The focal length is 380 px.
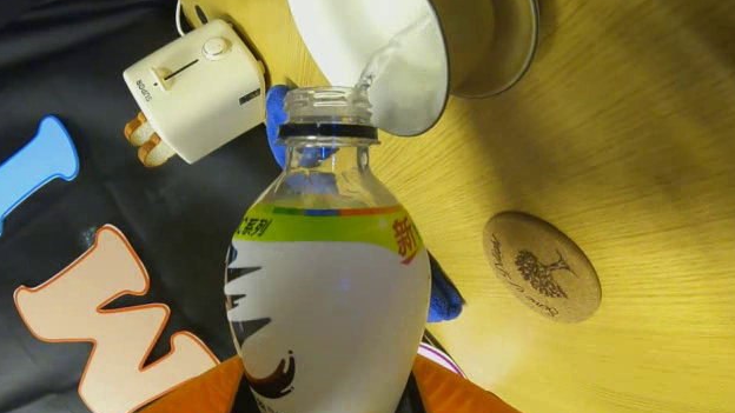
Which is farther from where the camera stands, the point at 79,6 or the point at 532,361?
the point at 79,6

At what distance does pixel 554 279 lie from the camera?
24.6 cm

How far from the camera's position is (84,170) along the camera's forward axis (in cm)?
59.5

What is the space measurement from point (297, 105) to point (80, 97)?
0.803 metres

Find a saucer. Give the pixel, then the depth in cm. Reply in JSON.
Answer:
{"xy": [509, 6], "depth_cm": 12.6}

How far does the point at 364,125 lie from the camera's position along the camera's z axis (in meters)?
0.110

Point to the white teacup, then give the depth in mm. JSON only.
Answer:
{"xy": [370, 24], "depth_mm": 157}

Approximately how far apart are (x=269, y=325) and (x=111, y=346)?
2.234ft

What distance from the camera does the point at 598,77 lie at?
13.0 cm

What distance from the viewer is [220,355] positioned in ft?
1.976

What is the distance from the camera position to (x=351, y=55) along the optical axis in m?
0.169

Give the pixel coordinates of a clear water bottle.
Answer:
(326,312)

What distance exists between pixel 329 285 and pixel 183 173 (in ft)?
2.235

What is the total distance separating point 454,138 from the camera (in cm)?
25.4

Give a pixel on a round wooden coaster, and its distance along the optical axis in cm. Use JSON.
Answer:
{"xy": [541, 266], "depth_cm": 25.2}

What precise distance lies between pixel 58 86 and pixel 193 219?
0.488 m

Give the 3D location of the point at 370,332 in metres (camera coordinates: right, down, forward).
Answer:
(0.001, 0.035, 0.088)

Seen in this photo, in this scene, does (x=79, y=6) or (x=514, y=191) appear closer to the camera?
(x=514, y=191)

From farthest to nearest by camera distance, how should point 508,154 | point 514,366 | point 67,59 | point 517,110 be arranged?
point 67,59
point 514,366
point 508,154
point 517,110

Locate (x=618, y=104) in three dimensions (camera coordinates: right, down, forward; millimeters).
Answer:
(109, -48, 130)

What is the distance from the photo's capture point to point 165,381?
553 millimetres
